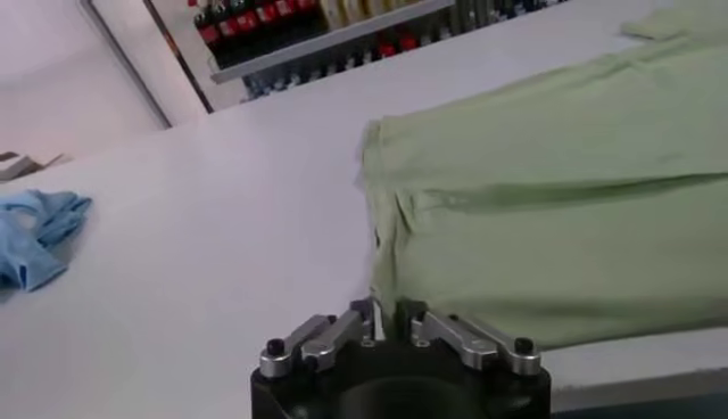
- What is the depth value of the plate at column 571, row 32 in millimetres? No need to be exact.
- I can't tell, because I don't see any plate.
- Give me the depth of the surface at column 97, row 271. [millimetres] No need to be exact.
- 416 mm
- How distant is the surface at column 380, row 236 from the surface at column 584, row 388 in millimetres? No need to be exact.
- 167 mm
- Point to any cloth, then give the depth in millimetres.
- column 546, row 194, 289 mm
